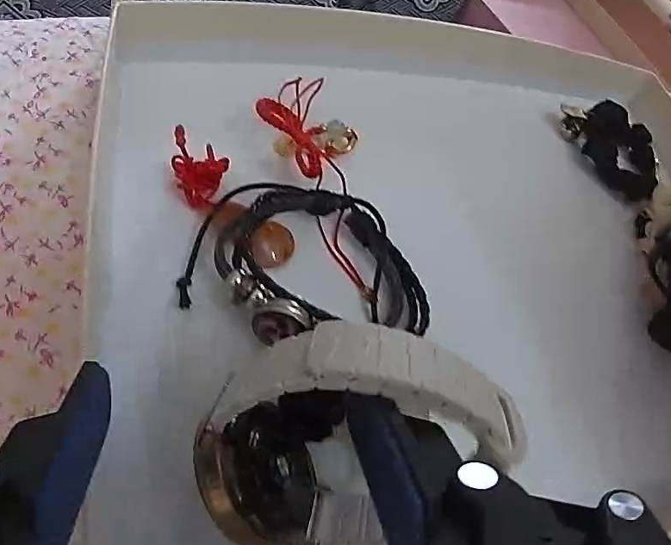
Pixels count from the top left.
**Question:** In the actual world, the spot at (360, 188) is how far from the spot at (505, 452), in mm? Format: JSON
**Answer:** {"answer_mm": 131}

**Question:** How far from the camera would you say the spot at (360, 188) is, in mm? Format: JSON
**Answer:** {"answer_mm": 213}

**Question:** Hey, which is nearer the camera, the spot at (158, 504) or the spot at (463, 255)? Format: JSON
**Answer:** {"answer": "spot at (158, 504)"}

**Question:** From the camera, how far is the spot at (505, 452), in mm? Format: JSON
**Answer:** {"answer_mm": 107}

**Question:** Ranking the spot at (298, 469) and the spot at (403, 486) by distance from the camera, which comes out farther? Format: JSON
**Answer:** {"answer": "spot at (298, 469)"}

**Question:** How far back from the lens is the spot at (568, 336), in mm? Format: JSON
**Answer:** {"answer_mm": 208}

**Question:** Q: distance between the spot at (298, 469) and the spot at (403, 486), in mm? Format: JSON
**Answer:** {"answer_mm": 46}

